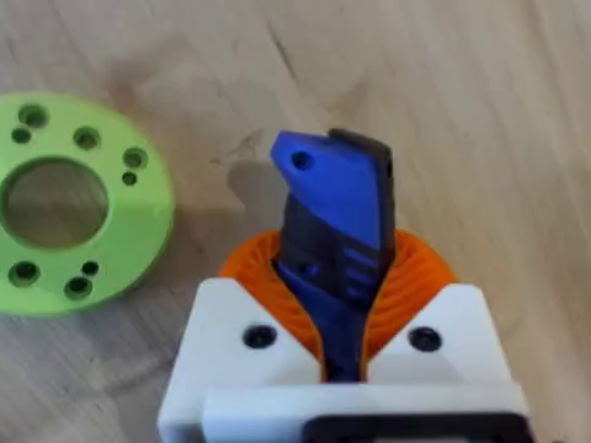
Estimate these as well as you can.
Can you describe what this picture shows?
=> A gripper with white and orange fingers holds a blue and black object above a wooden surface, with a lime-green ring lying to the left.
Kindly provide the distance between pixel column 250, row 343 and the spot at column 336, row 240.
=> 5.0 cm
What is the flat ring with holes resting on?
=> It is resting on a wooden surface.
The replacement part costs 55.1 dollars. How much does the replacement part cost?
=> The replacement part costs 55.1 dollars.
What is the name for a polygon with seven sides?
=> A heptagon
i need the depth for pixel column 182, row 305
=> 23.5 cm
Could you estimate how far pixel column 243, row 405 is from the camera?
=> 11.4 cm
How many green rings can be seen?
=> There is one green ring.
